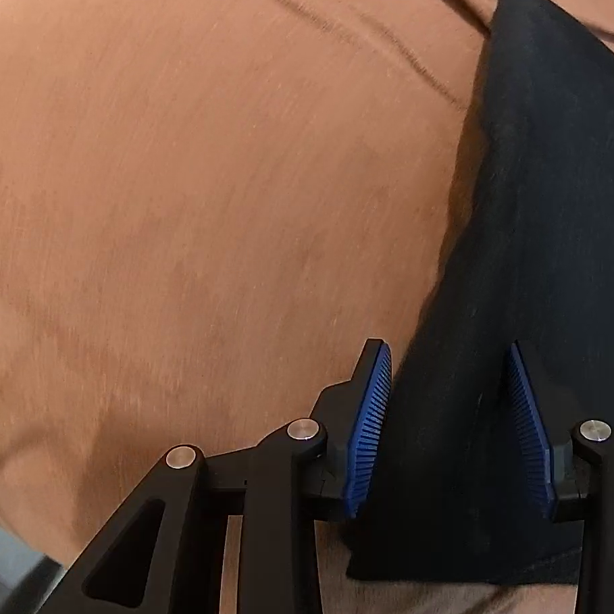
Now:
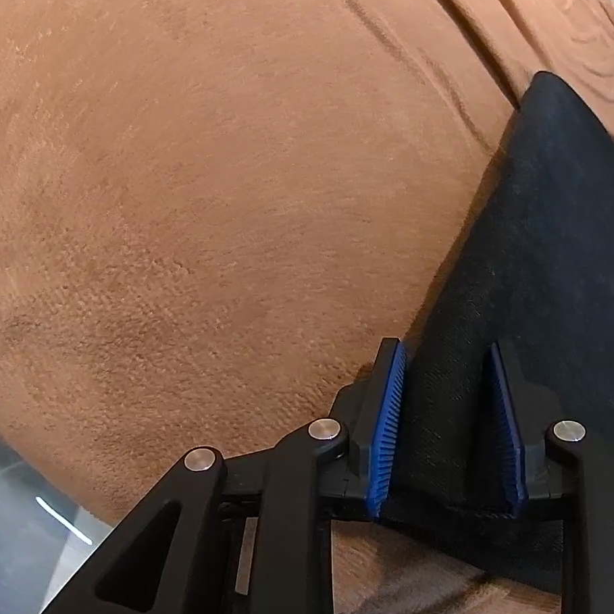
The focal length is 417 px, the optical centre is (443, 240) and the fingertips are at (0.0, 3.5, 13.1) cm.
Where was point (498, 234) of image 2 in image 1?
[486, 227]
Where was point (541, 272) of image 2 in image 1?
[543, 251]
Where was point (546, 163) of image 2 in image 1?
[529, 116]
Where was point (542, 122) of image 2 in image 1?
[517, 58]
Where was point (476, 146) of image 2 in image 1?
[442, 104]
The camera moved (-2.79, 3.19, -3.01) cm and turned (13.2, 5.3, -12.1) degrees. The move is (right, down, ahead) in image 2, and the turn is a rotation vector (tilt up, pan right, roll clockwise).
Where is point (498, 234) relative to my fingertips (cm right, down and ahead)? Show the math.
In image 1: (486, 227)
Lens distortion: small
With the camera's turn undone = (486, 227) rotated by (-13.2, -5.3, 12.1) degrees = (439, 329)
Parallax in y = 329 − 234 = 95 px
Pixels from centre = 329 − 240 = 89 px
Depth = (focal length × move down − pixels from centre × move ahead) / parallax = (417 × 3.19 − 89 × (-3.01)) / 95 = (1330.23 − (-267.89)) / 95 = 1598.12 / 95 = 16.8 cm
Right of the camera = (x − centre x) × depth / focal length = (498 − 443) × 16.8 / 417 = 2.2 cm
Down from the camera = (y − centre y) × depth / focal length = (234 − 240) × 16.8 / 417 = -0.2 cm
Offset = (right, down, depth) − fingertips = (2.2, -0.2, 16.8) − (0.0, 3.5, 13.1) = (2.2, -3.7, 3.7) cm
Would the fingertips close on that exact spot? no
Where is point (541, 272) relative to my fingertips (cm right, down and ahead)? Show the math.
In image 1: (543, 251)
Lens distortion: small
With the camera's turn undone = (543, 251) rotated by (-13.2, -5.3, 12.1) degrees = (491, 365)
Parallax in y = 365 − 272 = 93 px
Pixels from centre = 365 − 240 = 125 px
Depth = (focal length × move down − pixels from centre × move ahead) / parallax = (417 × 3.19 − 125 × (-3.01)) / 93 = (1330.23 − (-376.25)) / 93 = 1706.48 / 93 = 18.3 cm
Right of the camera = (x − centre x) × depth / focal length = (541 − 443) × 18.3 / 417 = 4.3 cm
Down from the camera = (y − centre y) × depth / focal length = (272 − 240) × 18.3 / 417 = 1.4 cm
Offset = (right, down, depth) − fingertips = (4.3, 1.4, 18.3) − (0.0, 3.5, 13.1) = (4.3, -2.1, 5.2) cm
Would the fingertips close on that exact spot? no
